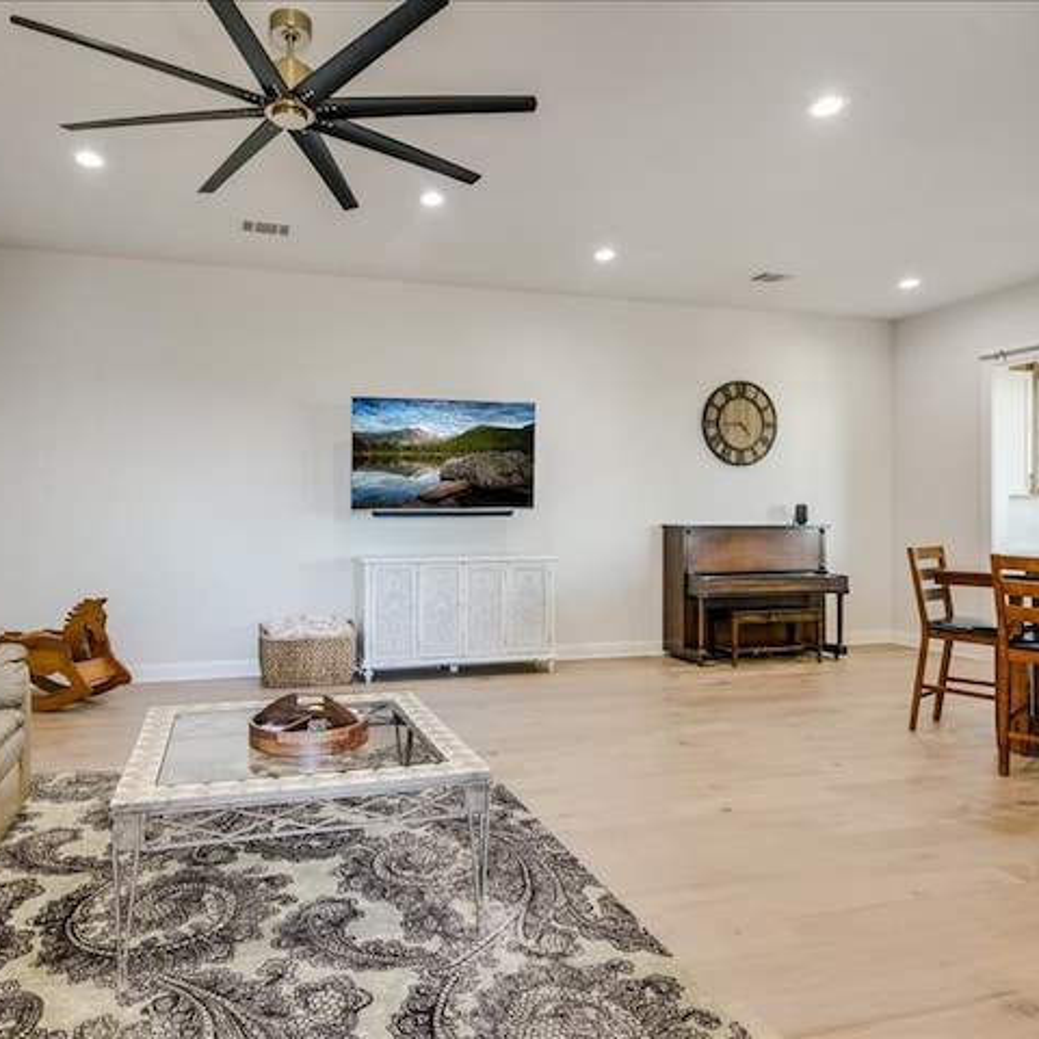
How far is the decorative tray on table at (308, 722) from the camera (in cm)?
240.8
